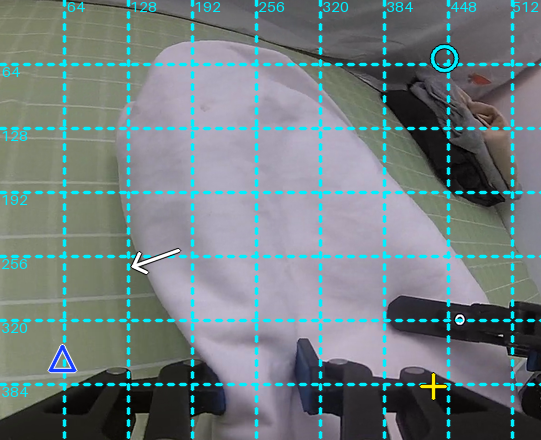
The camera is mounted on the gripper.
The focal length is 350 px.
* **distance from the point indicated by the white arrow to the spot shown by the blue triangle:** 8.2 cm
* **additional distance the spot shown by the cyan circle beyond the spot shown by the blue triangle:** 50.1 cm
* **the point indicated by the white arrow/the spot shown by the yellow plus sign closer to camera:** The spot shown by the yellow plus sign
